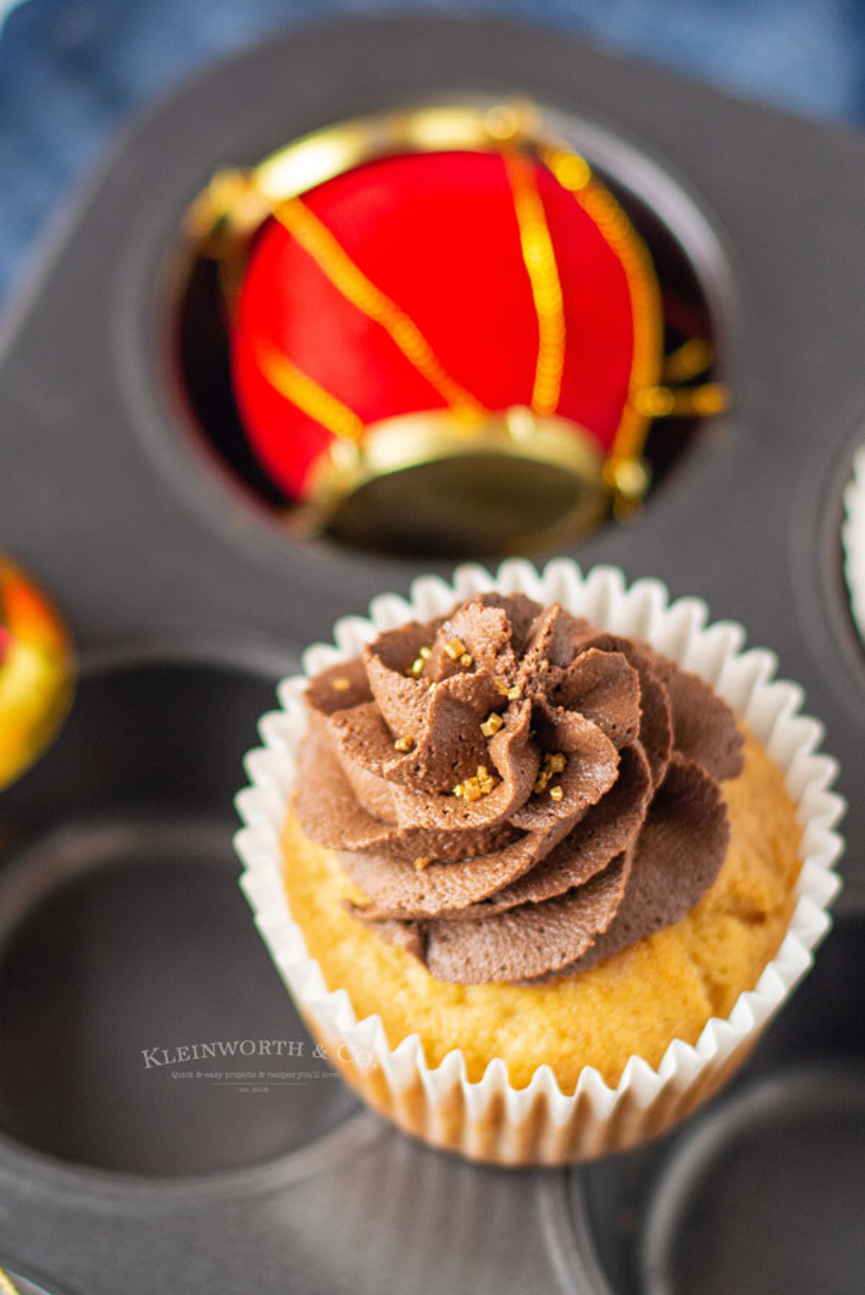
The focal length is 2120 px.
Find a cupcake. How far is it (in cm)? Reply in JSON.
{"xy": [540, 855], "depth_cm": 23.0}
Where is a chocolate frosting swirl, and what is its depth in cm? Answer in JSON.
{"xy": [517, 789], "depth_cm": 22.7}
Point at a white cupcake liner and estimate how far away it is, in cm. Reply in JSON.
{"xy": [543, 1098], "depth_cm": 23.6}
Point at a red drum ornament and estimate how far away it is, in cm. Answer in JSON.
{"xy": [439, 330], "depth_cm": 30.3}
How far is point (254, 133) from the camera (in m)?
0.328
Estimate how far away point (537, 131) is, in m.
0.329
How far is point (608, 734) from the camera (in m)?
0.229
